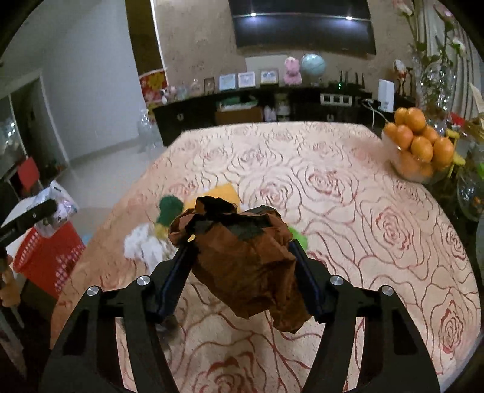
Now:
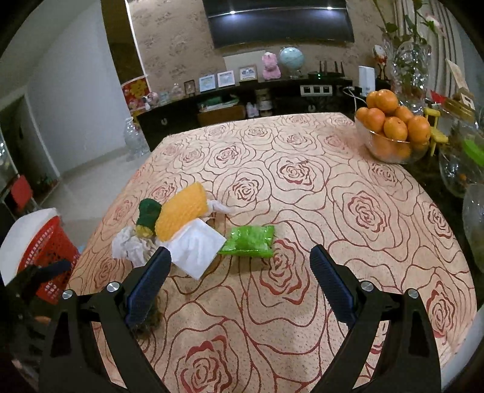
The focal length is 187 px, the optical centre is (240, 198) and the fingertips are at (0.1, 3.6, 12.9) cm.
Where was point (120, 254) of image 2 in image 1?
[134, 254]
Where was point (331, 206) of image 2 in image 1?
[360, 221]
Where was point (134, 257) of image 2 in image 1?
[150, 259]
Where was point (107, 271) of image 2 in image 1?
[116, 270]
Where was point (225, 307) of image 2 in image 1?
[254, 320]
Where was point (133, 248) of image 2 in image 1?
[150, 249]
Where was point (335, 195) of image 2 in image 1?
[363, 209]
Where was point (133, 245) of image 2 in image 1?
[151, 246]
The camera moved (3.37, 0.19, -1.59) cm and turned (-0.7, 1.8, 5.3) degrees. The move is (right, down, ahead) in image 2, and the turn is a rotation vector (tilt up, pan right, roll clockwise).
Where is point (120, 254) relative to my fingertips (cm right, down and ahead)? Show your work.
In image 1: (134, 254)
Lens distortion: too large to triangulate
Estimated depth ≈ 20.6 cm
Right of the camera ≈ -16.2 cm
Down from the camera ≈ 7.5 cm
Offset = (right, down, depth) − fingertips = (-16.2, 7.5, 20.6) − (0.1, 3.6, 12.9) = (-16.3, 3.9, 7.7) cm
Between the fingers? no
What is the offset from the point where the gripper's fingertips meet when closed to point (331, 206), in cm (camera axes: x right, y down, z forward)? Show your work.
In image 1: (360, 221)
Lens distortion: too large to triangulate
Estimated depth ≈ 24.0 cm
Right of the camera ≈ 12.7 cm
Down from the camera ≈ 1.1 cm
Offset = (right, down, depth) − fingertips = (12.7, 1.1, 24.0) − (0.1, 3.6, 12.9) = (12.6, -2.5, 11.1) cm
Between the fingers? no
